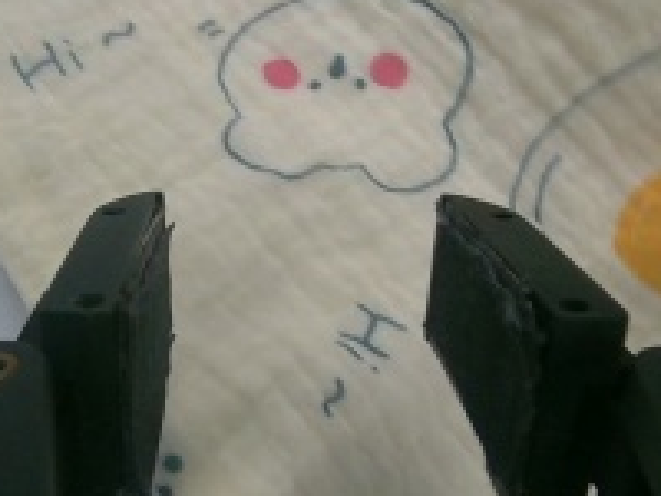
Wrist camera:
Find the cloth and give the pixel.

[546, 38]

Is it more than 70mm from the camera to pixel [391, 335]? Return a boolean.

True

